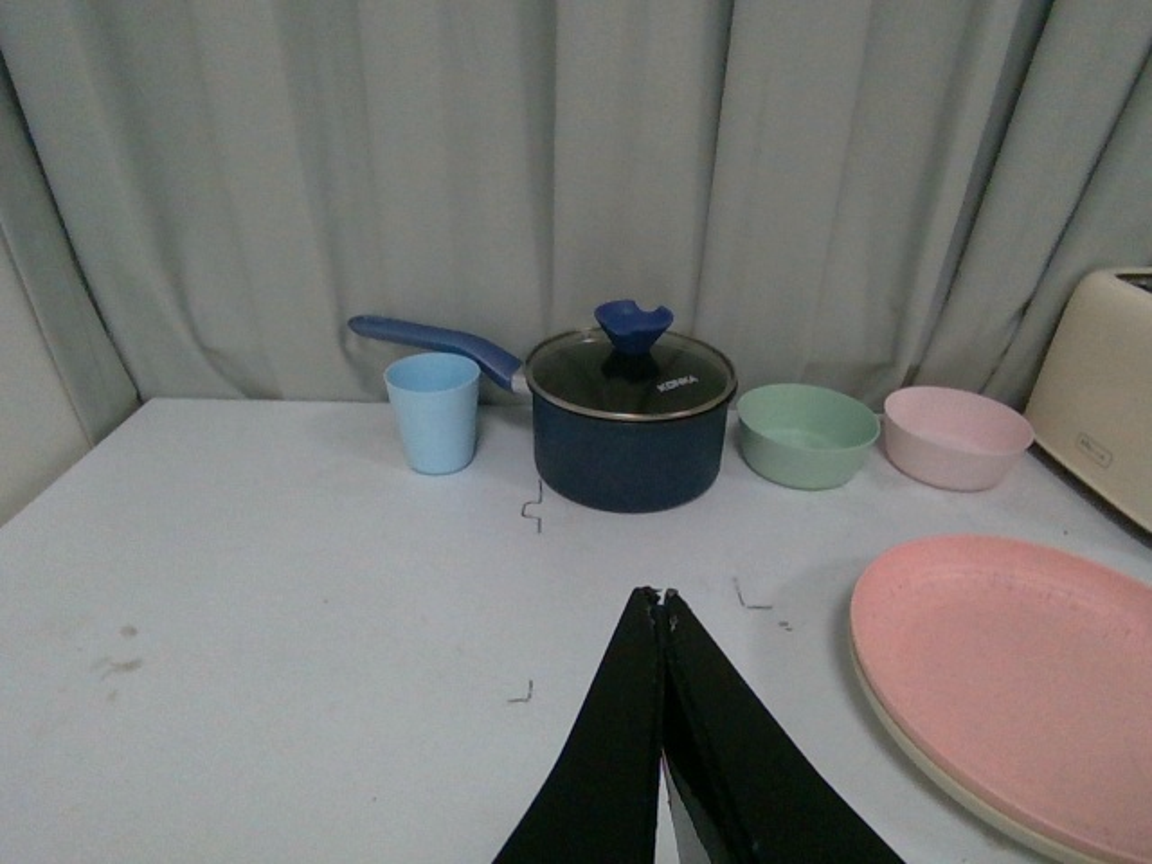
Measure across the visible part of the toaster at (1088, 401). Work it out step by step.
Physical size ≈ 17.5 cm
Opposite edges: (1088, 276), (1088, 485)
Size in pixels = 485 − 276 = 209 px
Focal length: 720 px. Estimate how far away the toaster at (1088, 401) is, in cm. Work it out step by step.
Distance from the camera = focal length × physical size / size in pixels = 720 × 17.5 / 209 = 60.3 cm
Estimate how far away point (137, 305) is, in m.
0.639
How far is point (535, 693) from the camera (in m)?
0.413
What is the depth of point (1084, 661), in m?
0.427
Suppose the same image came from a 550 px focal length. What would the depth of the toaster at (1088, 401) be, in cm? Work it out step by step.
Distance from the camera = focal length × physical size / size in pixels = 550 × 17.5 / 209 = 46.1 cm
